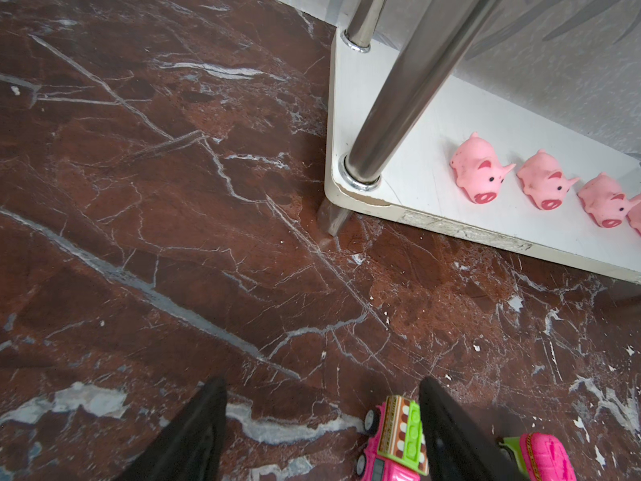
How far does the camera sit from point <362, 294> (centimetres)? 21.7 cm
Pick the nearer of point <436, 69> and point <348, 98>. point <436, 69>
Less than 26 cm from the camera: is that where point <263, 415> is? yes
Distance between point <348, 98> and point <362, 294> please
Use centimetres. 14.7 cm
